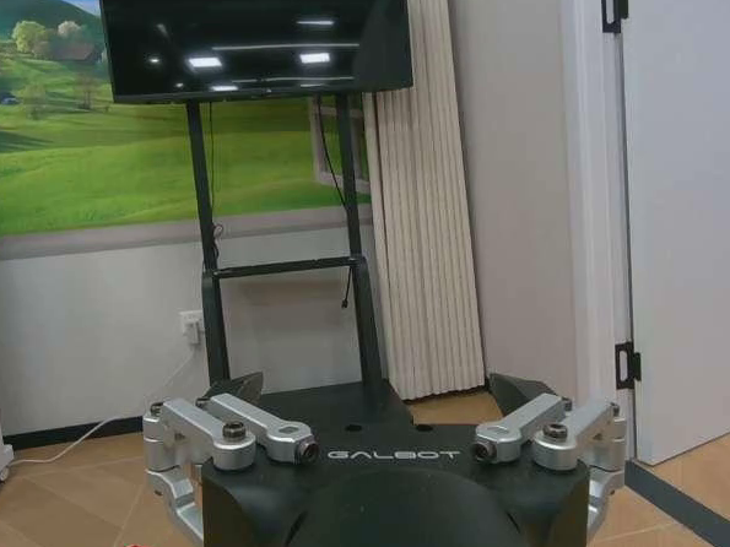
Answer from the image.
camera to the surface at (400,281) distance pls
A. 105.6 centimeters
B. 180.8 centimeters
B
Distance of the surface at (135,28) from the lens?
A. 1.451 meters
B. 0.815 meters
A
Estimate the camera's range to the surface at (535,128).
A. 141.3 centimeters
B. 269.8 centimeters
A
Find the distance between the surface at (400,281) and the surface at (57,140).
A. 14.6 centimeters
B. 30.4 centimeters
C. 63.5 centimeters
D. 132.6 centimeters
D
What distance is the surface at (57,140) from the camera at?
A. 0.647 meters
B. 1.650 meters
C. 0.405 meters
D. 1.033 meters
B
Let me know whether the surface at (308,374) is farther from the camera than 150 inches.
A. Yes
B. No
B
